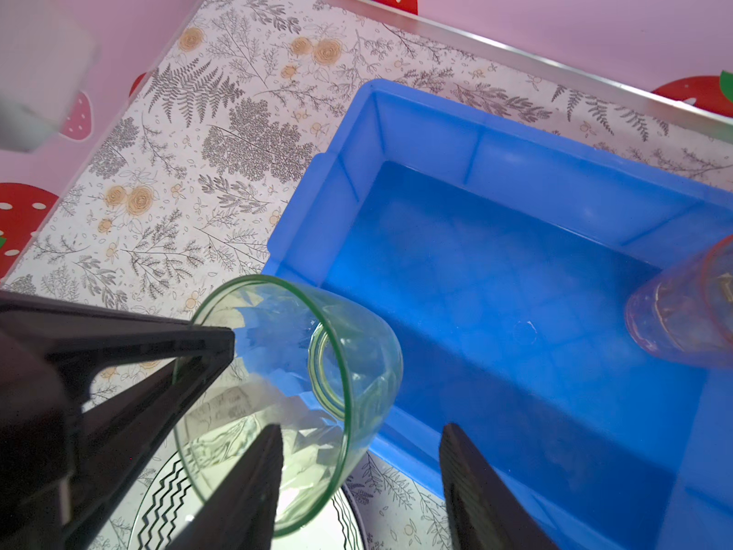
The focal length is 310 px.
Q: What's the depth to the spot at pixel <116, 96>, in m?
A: around 0.469 meters
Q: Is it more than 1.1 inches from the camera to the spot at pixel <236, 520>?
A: yes
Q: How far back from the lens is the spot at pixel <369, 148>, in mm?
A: around 299 millimeters
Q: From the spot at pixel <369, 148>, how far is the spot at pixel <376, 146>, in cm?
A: around 1.5 centimeters
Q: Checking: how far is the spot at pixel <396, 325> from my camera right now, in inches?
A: around 12.0 inches
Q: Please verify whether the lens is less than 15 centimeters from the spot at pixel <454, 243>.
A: no
